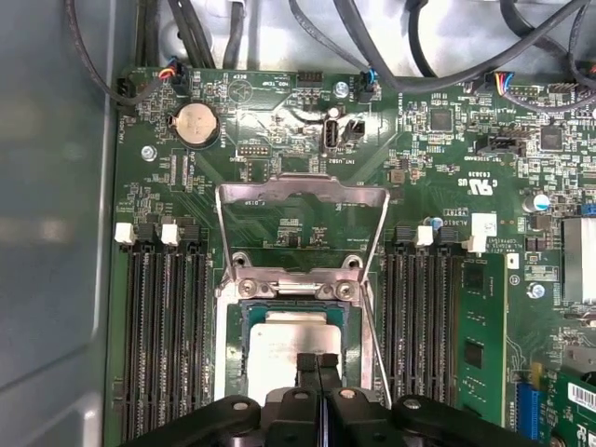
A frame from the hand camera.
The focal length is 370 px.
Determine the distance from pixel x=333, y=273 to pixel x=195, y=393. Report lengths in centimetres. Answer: 8.8
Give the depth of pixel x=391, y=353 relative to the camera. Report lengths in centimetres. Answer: 17.9
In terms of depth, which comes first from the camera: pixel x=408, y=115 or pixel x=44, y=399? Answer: pixel x=44, y=399
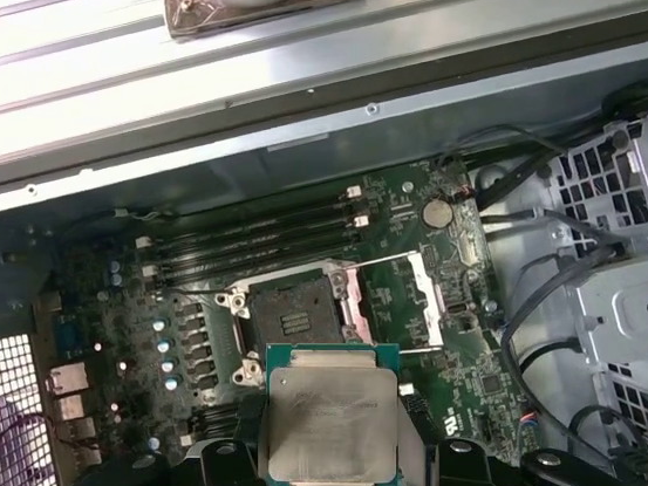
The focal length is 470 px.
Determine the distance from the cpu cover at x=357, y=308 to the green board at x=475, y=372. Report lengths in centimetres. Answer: 9.4
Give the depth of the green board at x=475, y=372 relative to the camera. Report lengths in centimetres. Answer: 32.5
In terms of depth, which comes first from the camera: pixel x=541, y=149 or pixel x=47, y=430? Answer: pixel x=47, y=430
